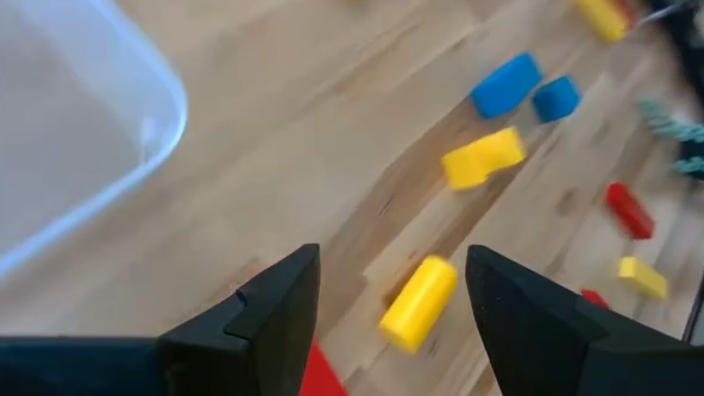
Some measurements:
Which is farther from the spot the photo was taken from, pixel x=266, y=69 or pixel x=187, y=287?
Pixel x=266, y=69.
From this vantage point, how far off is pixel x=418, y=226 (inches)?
11.6 in.
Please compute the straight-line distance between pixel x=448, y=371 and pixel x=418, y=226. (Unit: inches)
4.4 in.
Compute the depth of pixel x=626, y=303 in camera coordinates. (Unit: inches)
16.3 in.
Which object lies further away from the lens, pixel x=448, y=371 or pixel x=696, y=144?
Pixel x=696, y=144.
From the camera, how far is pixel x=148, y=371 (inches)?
1.4 in.
